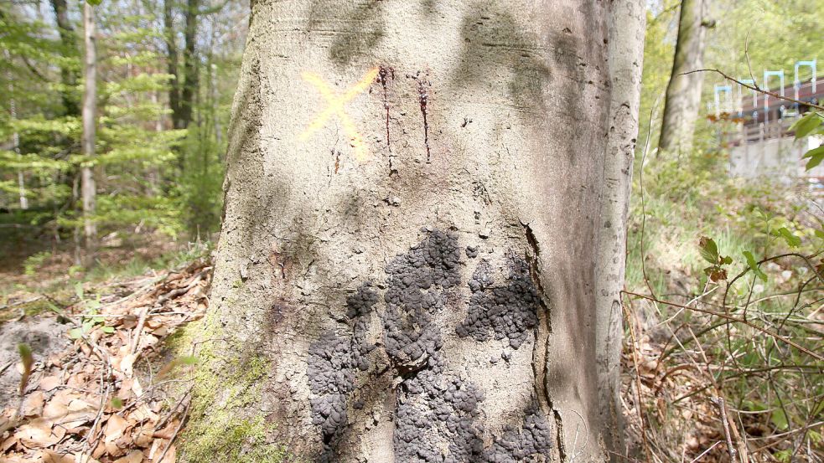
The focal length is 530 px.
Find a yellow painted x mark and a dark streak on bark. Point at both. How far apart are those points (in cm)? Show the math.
Yellow painted x mark: pixel (339, 109), depth ≈ 77.8 cm
Dark streak on bark: pixel (384, 81), depth ≈ 77.1 cm
Gap across the image ≈ 7.8 cm
Depth gap = 77.8 − 77.1 = 0.7 cm
Total distance = √(gap across the image² + depth gap²) = √(7.8² + 0.7²) = 7.8 cm
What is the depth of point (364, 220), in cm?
77.3
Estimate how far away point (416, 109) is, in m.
0.769
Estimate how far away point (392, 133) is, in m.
0.772
